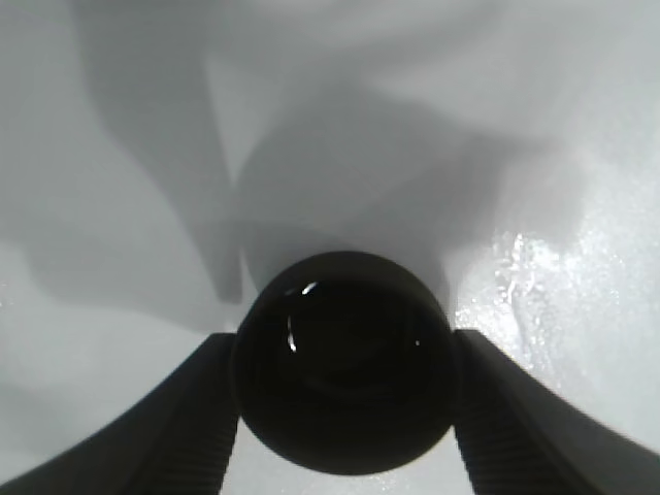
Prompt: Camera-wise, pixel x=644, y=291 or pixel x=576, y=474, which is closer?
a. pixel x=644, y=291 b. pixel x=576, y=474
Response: b. pixel x=576, y=474

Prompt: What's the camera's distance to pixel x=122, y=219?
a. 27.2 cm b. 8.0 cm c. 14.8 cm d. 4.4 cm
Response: c. 14.8 cm

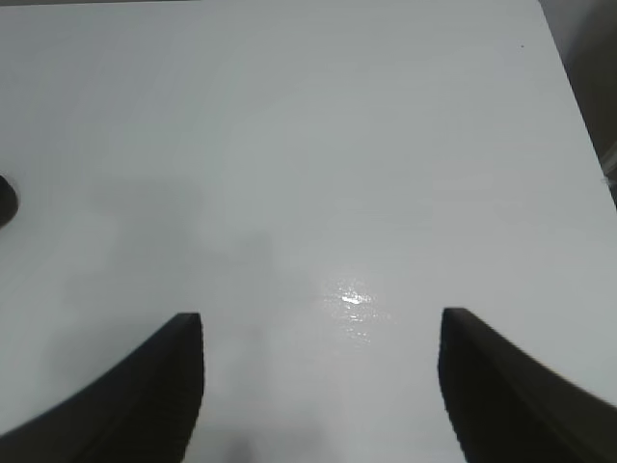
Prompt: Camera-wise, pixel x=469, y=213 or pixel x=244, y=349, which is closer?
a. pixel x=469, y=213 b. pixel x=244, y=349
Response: b. pixel x=244, y=349

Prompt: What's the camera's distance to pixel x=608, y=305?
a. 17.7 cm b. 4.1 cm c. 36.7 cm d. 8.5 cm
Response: c. 36.7 cm

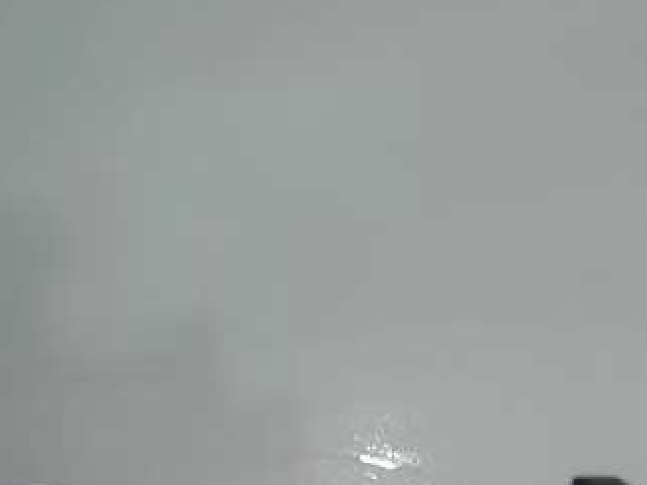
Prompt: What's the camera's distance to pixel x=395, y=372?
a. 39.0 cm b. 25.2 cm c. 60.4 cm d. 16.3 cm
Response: a. 39.0 cm

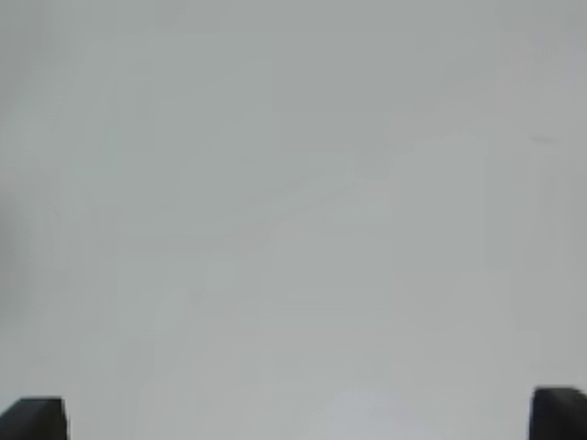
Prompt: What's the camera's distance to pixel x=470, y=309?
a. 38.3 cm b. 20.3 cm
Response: a. 38.3 cm

